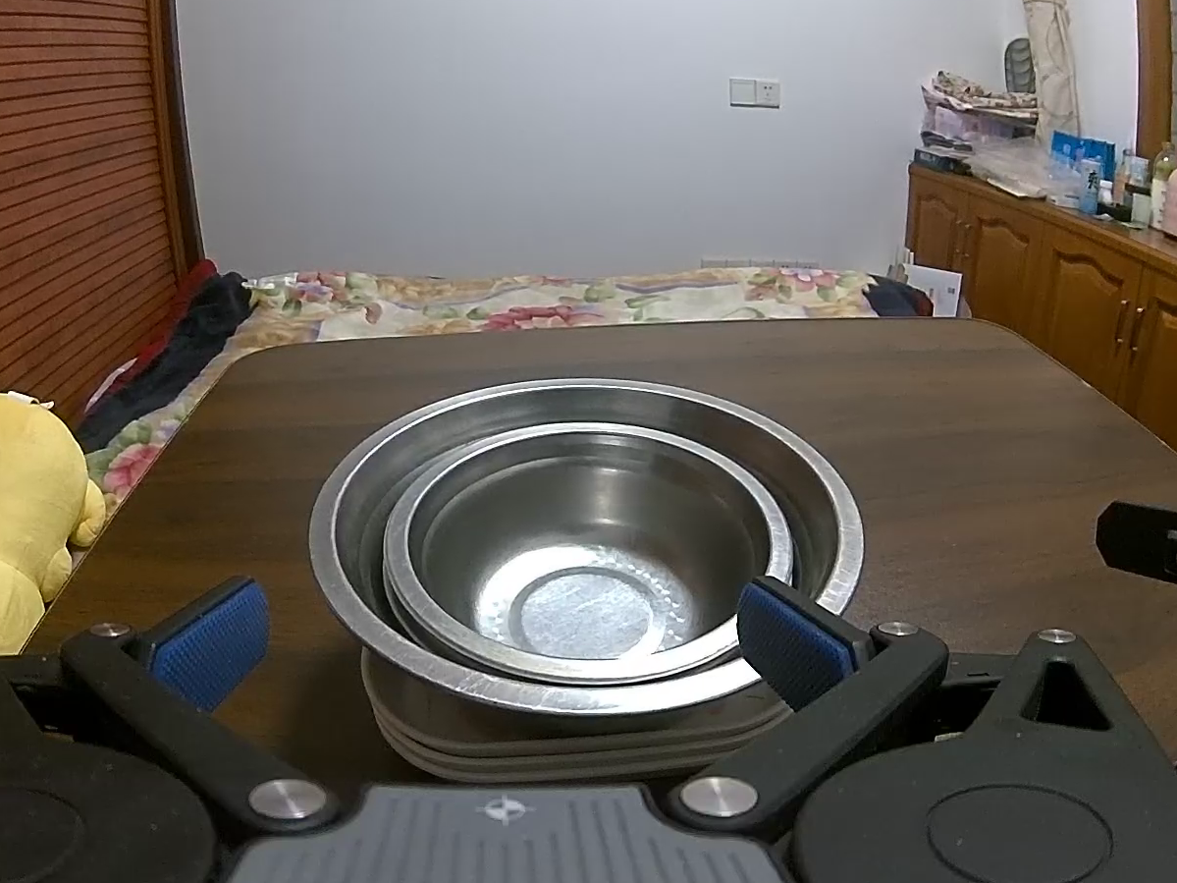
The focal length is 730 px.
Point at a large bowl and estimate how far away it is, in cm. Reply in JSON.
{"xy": [580, 551], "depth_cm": 26.9}
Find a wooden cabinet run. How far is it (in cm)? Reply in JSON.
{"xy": [1126, 307], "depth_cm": 113.8}
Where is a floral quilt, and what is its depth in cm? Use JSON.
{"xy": [302, 307], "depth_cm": 139.2}
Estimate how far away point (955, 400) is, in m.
0.434
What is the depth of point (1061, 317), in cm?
138.4
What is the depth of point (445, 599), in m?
0.236
